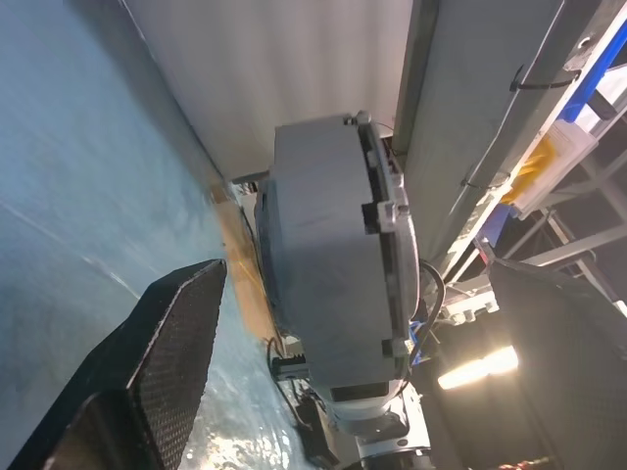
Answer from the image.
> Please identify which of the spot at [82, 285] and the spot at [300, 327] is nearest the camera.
The spot at [300, 327].
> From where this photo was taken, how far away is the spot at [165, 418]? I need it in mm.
66 millimeters.
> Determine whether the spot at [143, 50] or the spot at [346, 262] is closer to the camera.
The spot at [346, 262].
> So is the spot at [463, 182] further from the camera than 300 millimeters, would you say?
Yes.
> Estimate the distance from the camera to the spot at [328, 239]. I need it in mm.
97 millimeters.
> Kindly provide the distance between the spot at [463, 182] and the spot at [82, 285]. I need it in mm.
554 millimeters.
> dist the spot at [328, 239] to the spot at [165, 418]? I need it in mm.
53 millimeters.
